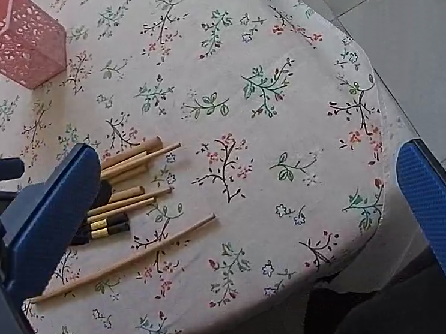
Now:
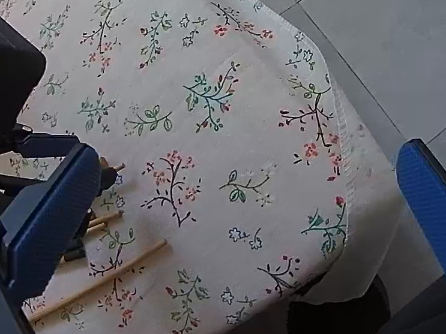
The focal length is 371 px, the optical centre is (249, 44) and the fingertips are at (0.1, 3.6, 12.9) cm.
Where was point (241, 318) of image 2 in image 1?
[278, 290]
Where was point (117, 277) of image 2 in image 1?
[161, 249]
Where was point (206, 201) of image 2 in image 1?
[256, 180]
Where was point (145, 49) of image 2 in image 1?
[206, 42]
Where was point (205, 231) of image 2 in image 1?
[253, 207]
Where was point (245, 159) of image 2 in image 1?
[295, 143]
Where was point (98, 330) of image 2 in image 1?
[133, 301]
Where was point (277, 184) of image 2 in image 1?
[322, 166]
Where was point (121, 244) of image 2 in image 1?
[169, 218]
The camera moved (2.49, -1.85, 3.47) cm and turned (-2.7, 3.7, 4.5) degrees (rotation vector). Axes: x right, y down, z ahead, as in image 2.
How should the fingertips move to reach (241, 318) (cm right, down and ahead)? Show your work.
Same point in image 1: (278, 290)
Lens distortion: too large to triangulate
Estimated depth ≈ 19.7 cm
Right of the camera ≈ -0.6 cm
Down from the camera ≈ 18.2 cm
From the fingertips = (right, down, depth) - fingertips = (-0.6, 18.2, 19.7) - (0.1, 3.6, 12.9) = (-0.7, 14.6, 6.8) cm
If I closed now, would that point be between the fingertips? no
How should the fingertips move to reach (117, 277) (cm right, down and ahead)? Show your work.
Same point in image 1: (161, 249)
Lens distortion: too large to triangulate
Estimated depth ≈ 22.9 cm
Right of the camera ≈ -10.0 cm
Down from the camera ≈ 17.8 cm
From the fingertips = (right, down, depth) - fingertips = (-10.0, 17.8, 22.9) - (0.1, 3.6, 12.9) = (-10.1, 14.2, 10.0) cm
If I closed now, would that point be between the fingertips? no
